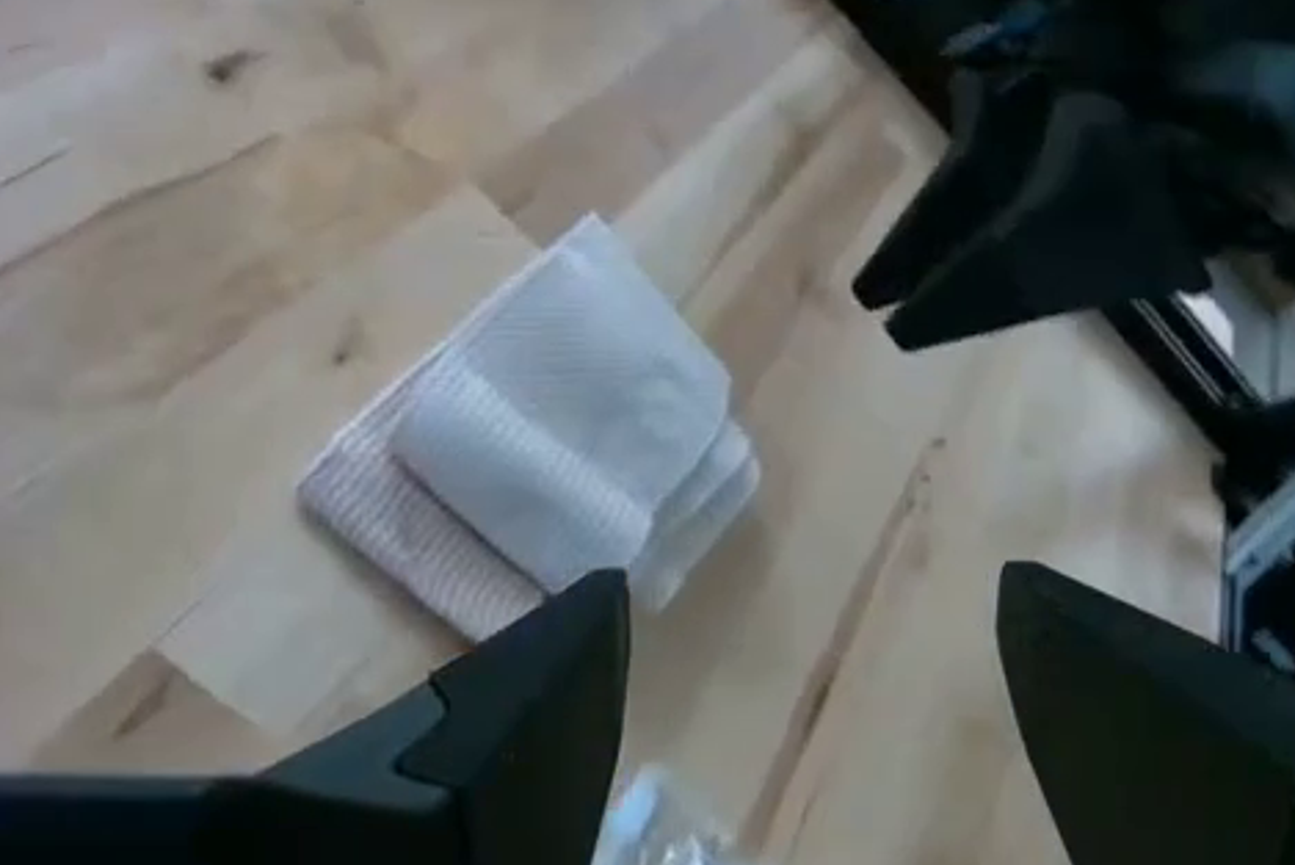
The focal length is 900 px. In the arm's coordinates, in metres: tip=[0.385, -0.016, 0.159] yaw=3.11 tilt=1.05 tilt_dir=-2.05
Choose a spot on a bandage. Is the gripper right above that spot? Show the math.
Bandage: pixel (537, 446)
Where the gripper would land: (375, 803)
Error right in the picture ≈ 0.013 m
Error up in the picture ≈ 0.087 m
Picture right, in the arm's axes = (cos(yaw), sin(yaw)) = (cos(3.11), sin(3.11)) = (-1.000, 0.032)
Picture up, in the arm's axes = (-sin(yaw), cos(yaw)) = (-0.032, -1.000)
Move = error right × picture right + error up × picture up = 0.013 × (-1.000, 0.032) + 0.087 × (-0.032, -1.000) = (-0.016, -0.087) m
New position = tip + move = (0.385, -0.016) + (-0.016, -0.087) = (0.369, -0.103) m
Distance to move = √((-0.016)² + (-0.087)²) = 0.088 m
Lined up (within 0.02 m)? 0.088 ≥ 0.02, so no
